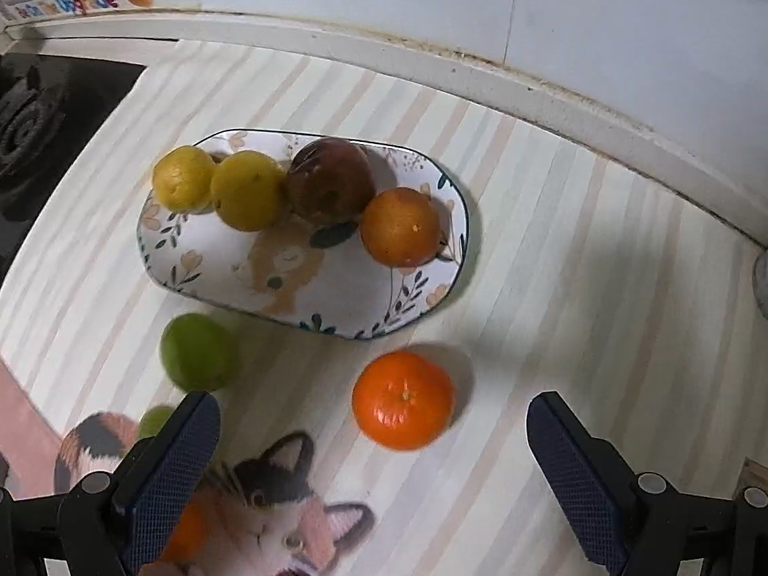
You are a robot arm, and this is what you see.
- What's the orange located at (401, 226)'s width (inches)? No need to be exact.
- 2 inches.
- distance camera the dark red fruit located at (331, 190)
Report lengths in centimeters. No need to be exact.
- 28 centimeters.
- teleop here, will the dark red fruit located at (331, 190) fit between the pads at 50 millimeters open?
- No.
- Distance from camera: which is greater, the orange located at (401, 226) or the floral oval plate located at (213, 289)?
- The floral oval plate.
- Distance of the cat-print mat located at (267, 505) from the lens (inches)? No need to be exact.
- 11 inches.
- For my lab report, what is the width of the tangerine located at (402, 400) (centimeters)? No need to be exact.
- 6 centimeters.
